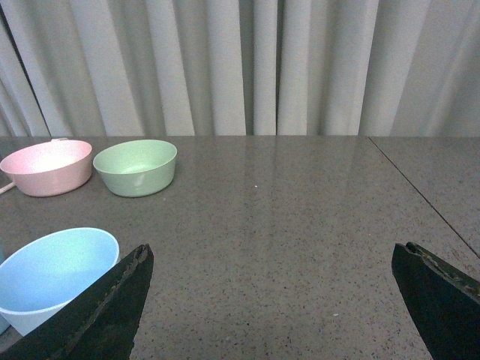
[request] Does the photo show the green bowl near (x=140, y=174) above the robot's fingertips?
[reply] yes
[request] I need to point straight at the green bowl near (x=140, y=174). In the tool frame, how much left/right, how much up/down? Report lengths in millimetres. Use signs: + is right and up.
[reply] (-140, -116)
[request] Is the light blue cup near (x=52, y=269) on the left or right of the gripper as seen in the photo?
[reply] left
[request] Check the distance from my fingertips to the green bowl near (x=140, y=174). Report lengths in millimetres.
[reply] 324
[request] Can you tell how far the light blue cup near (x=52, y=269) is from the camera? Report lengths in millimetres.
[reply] 235
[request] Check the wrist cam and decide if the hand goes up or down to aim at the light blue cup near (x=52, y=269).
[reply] down
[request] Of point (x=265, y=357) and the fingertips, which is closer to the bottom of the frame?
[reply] point (x=265, y=357)
